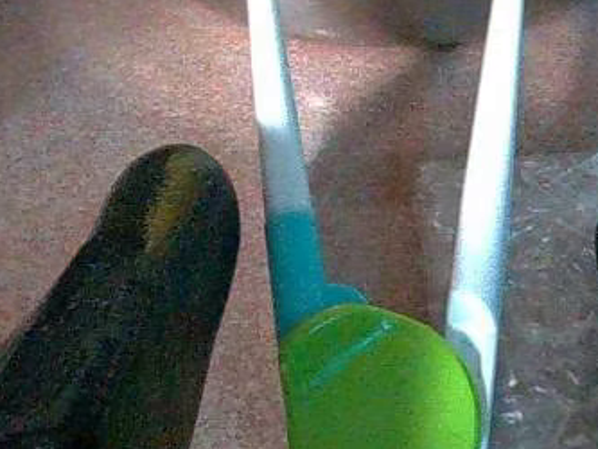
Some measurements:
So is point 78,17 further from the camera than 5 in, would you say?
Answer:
yep
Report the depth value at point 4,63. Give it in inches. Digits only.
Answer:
6.9
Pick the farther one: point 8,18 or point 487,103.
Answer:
point 8,18
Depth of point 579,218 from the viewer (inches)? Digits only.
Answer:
4.3
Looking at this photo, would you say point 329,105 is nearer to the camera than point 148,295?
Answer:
nope
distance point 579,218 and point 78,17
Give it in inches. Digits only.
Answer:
5.4
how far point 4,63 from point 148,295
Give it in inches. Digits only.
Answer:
4.9
